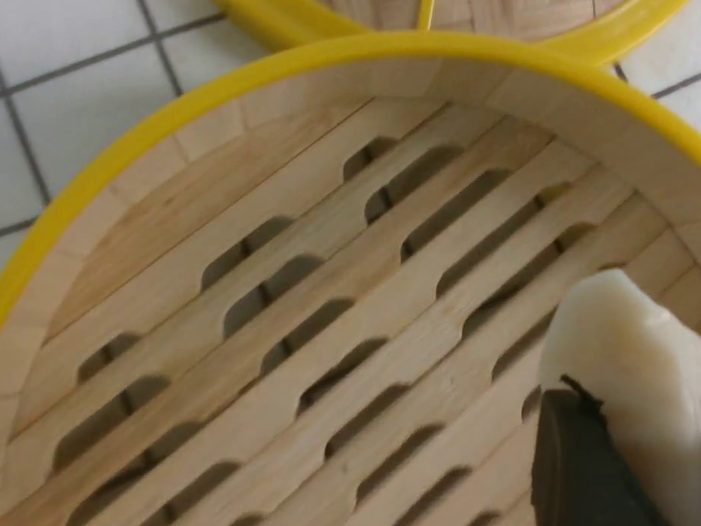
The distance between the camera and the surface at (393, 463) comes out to 18.2cm.
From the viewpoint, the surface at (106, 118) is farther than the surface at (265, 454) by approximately 4.1cm.
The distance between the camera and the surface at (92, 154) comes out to 21.5cm.
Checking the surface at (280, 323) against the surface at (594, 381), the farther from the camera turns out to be the surface at (280, 323).
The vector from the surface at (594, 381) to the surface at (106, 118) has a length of 17.1cm.
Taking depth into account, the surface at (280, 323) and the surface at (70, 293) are 5.2cm apart.
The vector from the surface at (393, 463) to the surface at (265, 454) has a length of 3.4cm.
